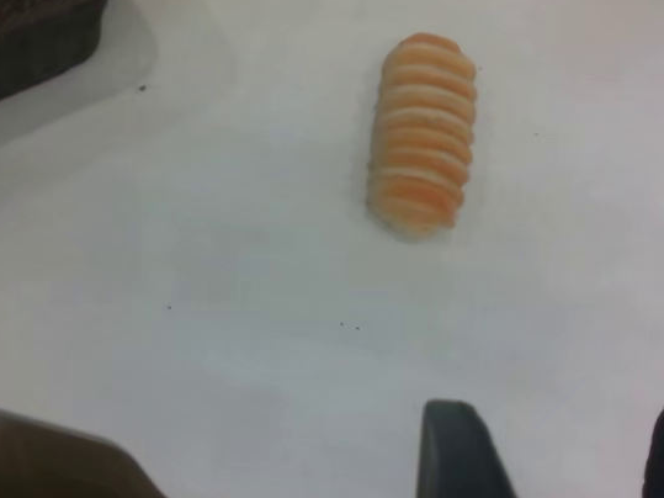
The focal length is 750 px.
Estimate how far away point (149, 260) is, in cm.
46.9
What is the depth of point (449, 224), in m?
0.45
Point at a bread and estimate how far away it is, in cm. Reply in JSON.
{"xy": [421, 132], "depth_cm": 46.2}
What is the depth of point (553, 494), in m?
0.41
